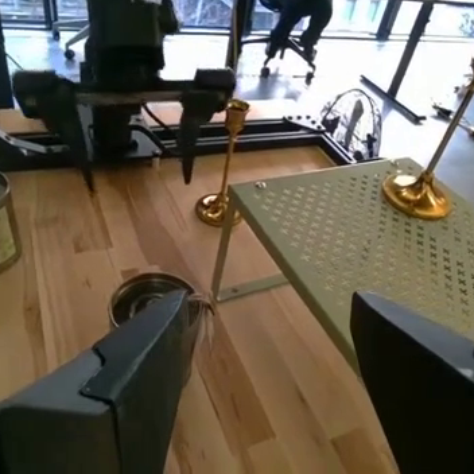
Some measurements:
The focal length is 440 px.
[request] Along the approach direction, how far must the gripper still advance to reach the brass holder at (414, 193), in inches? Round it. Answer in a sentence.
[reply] The brass holder at (414, 193) lies ahead of the gripper tips, along the gripper axis, by 12 in.
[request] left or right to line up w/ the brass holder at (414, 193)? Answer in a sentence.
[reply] Relative to the end effector, the brass holder at (414, 193) falls on the right.
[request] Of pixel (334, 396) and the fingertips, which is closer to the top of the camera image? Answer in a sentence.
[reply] The fingertips are nearer the top of the camera image than pixel (334, 396).
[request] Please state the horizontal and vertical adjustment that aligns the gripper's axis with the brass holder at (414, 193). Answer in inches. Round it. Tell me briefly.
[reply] Shift 6 in to the right and 2 in down.
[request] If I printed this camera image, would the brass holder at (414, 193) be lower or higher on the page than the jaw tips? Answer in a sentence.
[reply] The brass holder at (414, 193) is higher in the camera image.
